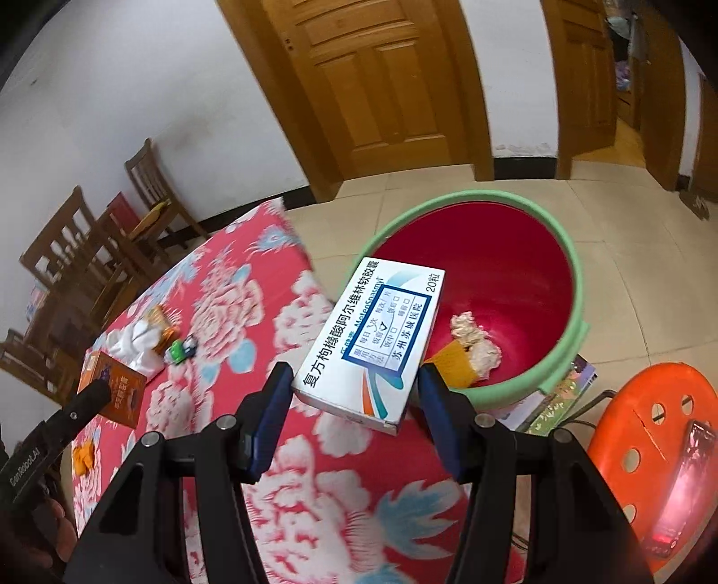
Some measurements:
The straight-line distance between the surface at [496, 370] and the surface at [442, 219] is 250 millimetres.
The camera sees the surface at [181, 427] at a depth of 204 millimetres.
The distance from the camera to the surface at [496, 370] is 388 millimetres.
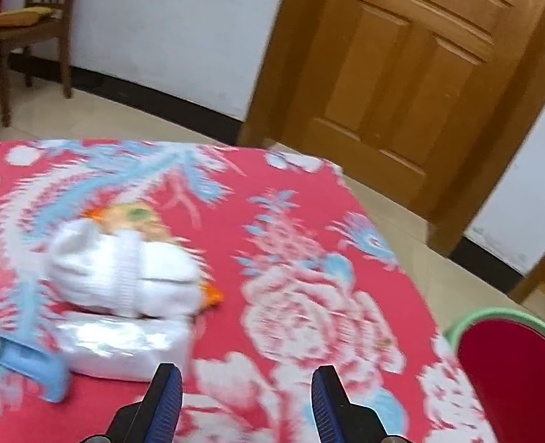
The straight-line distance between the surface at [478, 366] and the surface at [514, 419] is 108 millimetres.
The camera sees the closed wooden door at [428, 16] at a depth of 1194 millimetres.
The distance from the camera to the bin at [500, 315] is 368 millimetres.
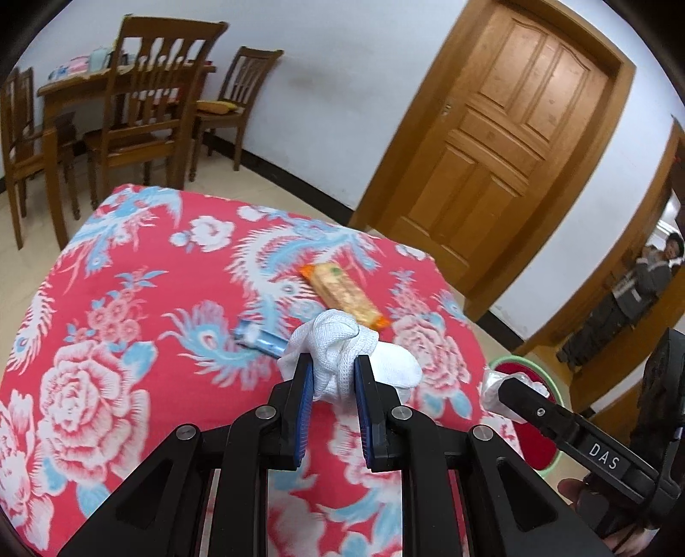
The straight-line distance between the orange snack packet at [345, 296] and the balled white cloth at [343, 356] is 164 millimetres.
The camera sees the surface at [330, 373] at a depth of 117 millimetres.
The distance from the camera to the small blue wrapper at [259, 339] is 214 millimetres.
